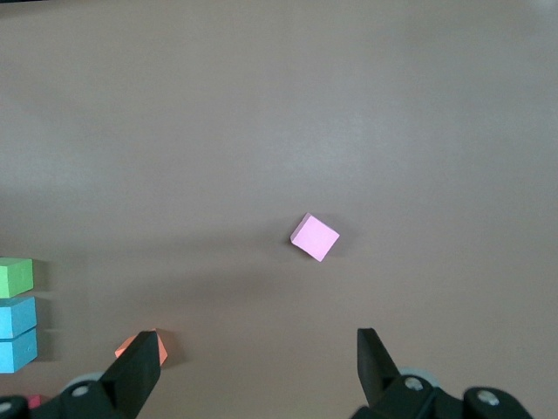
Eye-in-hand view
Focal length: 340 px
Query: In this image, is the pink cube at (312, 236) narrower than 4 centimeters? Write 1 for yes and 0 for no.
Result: 0
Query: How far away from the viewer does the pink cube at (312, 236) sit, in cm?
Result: Close to 59.1 centimeters.
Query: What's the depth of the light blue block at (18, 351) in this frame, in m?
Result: Approximately 0.621 meters.
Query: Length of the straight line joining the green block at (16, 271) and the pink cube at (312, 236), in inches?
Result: My estimate is 21.5 inches.
